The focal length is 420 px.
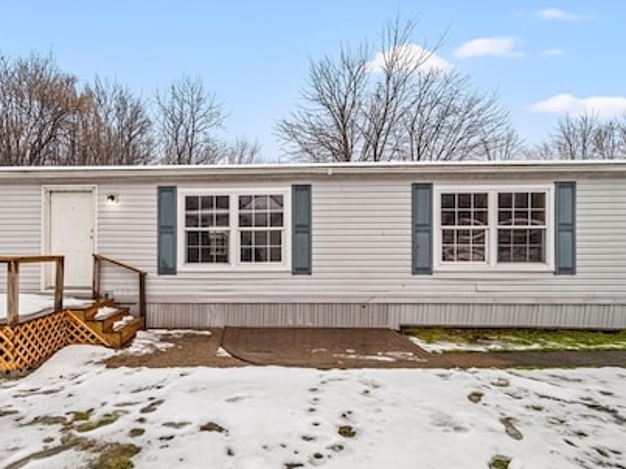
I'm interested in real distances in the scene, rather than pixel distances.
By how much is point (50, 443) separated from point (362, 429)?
8.04 feet

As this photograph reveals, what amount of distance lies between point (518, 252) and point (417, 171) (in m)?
2.22

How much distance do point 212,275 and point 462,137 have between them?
638 inches

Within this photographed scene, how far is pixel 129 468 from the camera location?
2.57 m

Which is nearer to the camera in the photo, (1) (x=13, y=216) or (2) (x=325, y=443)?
(2) (x=325, y=443)

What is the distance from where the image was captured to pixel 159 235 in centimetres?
697

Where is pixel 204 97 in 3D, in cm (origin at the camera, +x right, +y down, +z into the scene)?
(-576, -715, 2124)

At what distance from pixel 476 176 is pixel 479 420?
15.9ft

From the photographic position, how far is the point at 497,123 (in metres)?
20.1

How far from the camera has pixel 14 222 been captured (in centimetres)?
653

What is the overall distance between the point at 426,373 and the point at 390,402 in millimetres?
1154

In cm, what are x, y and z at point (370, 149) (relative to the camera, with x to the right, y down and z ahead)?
(242, -382, 1983)

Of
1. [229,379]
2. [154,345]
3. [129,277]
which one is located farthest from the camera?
[129,277]

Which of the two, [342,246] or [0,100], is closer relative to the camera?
[342,246]

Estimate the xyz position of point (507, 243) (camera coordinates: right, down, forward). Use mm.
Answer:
(3199, 164, 7762)

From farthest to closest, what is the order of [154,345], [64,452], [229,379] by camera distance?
1. [154,345]
2. [229,379]
3. [64,452]

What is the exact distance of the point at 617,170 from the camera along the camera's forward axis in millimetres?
7815

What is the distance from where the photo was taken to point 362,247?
745cm

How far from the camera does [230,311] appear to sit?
7102mm

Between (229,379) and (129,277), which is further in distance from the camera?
(129,277)

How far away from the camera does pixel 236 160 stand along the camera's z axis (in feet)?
78.3

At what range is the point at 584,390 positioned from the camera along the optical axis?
4748 millimetres

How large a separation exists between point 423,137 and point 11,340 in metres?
18.8
